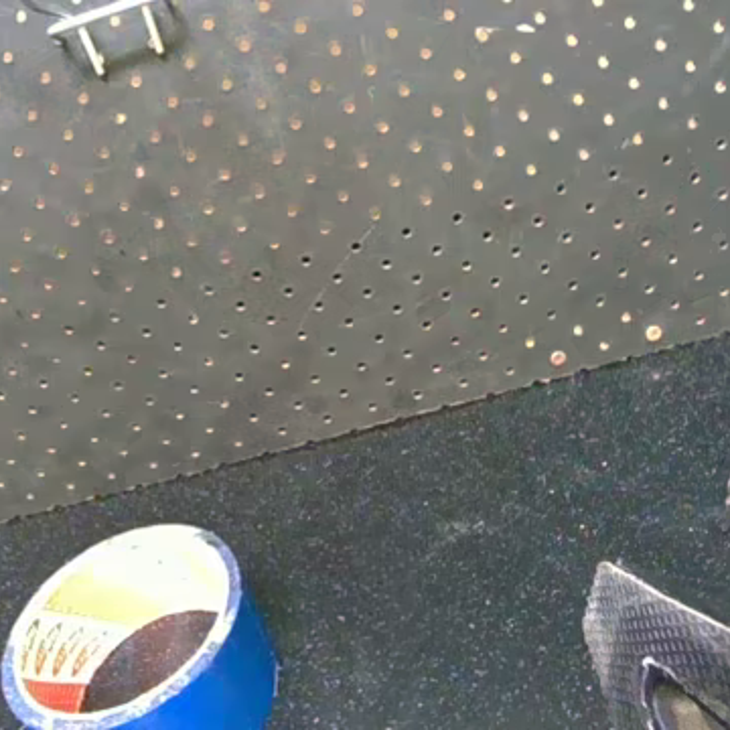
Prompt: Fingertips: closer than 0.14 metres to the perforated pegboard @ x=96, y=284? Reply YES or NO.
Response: NO

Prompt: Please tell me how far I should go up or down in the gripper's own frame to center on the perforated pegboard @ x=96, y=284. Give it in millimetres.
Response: Shift 48 millimetres down.

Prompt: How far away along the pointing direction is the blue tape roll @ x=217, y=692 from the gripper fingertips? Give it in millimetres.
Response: About 68 millimetres along the axis.

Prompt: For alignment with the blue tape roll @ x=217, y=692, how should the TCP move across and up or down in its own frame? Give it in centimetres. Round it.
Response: Shift 2 centimetres to the left and 12 centimetres down.

